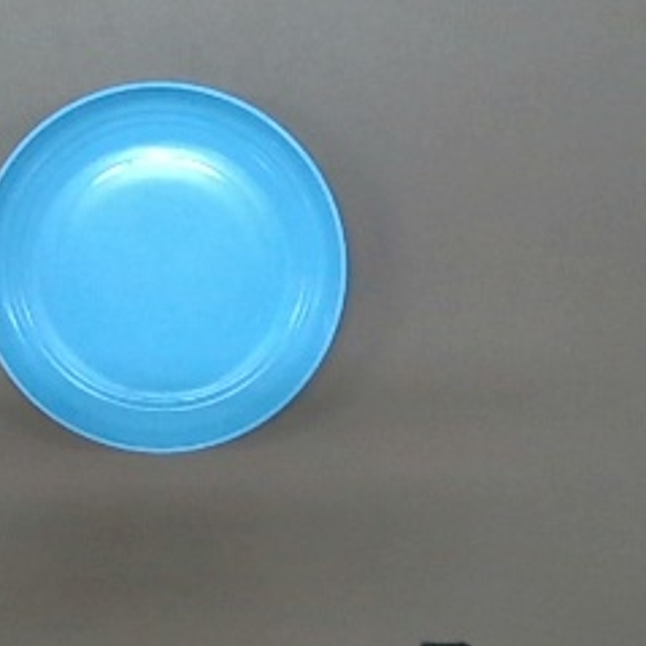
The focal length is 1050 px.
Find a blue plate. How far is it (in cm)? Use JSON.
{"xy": [160, 233], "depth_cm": 57.4}
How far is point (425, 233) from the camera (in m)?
0.578
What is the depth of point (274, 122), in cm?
57.1
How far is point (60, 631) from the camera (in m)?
0.606
